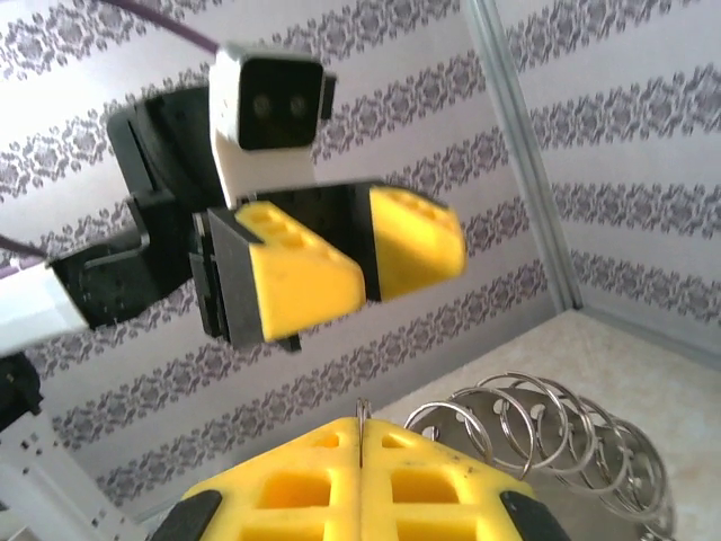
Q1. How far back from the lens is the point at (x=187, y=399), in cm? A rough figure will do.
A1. 78

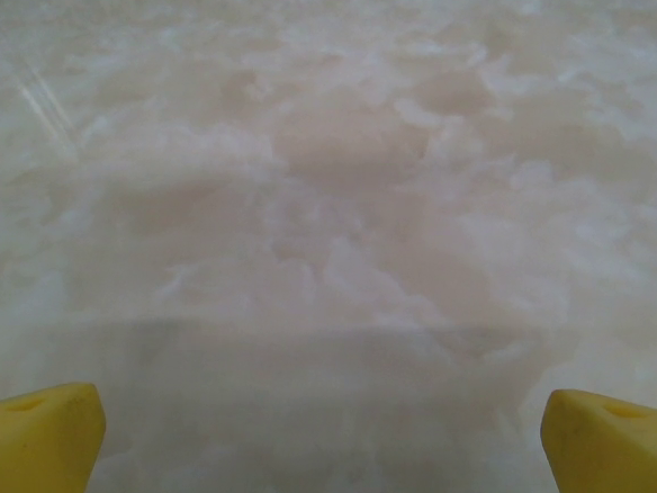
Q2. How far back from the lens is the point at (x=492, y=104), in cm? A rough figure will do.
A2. 22

